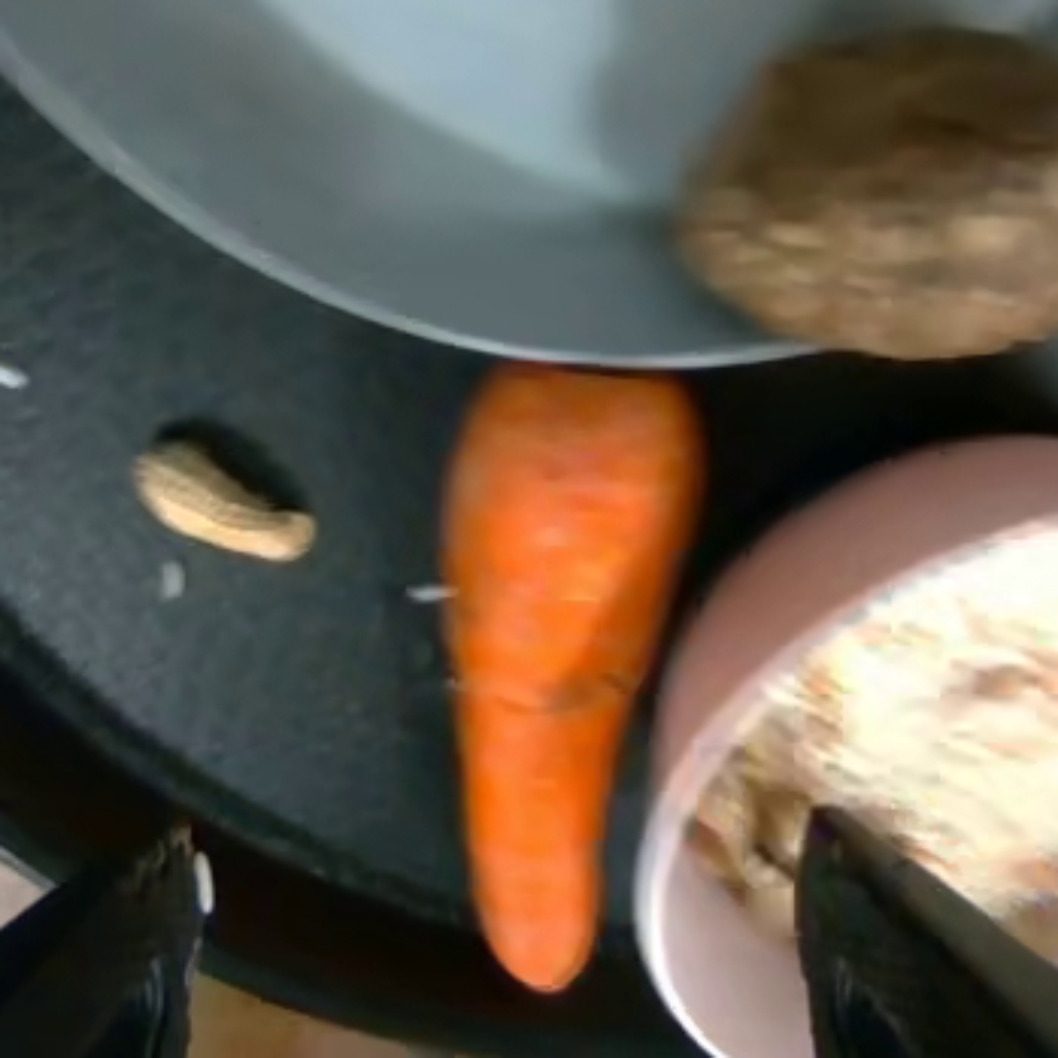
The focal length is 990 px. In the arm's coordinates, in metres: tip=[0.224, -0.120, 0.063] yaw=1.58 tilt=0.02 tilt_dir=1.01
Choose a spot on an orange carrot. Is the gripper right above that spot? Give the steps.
Orange carrot: pixel (550, 683)
Where the gripper would land: (494, 607)
Error right in the picture ~ 0.008 m
Error up in the picture ~ -0.013 m
Picture right, in the arm's axes = (cos(yaw), sin(yaw)) = (cos(1.58), sin(1.58)) = (-0.009, 1.000)
Picture up, in the arm's axes = (-sin(yaw), cos(yaw)) = (-1.000, -0.009)
Move = error right * picture right + error up * picture up = 0.008 * (-0.009, 1.000) + (-0.013) * (-1.000, -0.009) = (0.013, 0.008) m
New position = tip + move = (0.224, -0.120) + (0.013, 0.008) = (0.237, -0.112) m
Length of the move = sqrt(0.013**2 + 0.008**2) = 0.015 m
Lined up (within 0.02 m)? 0.015 < 0.02, so yes
